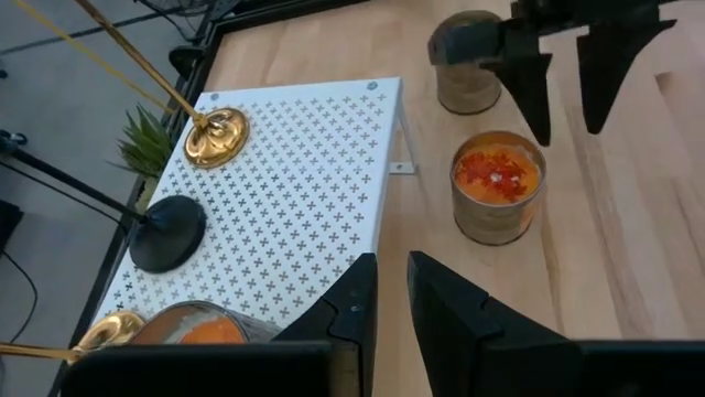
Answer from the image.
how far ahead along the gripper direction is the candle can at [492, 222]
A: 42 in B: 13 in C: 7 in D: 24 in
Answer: C
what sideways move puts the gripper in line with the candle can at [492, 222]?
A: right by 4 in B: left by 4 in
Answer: A
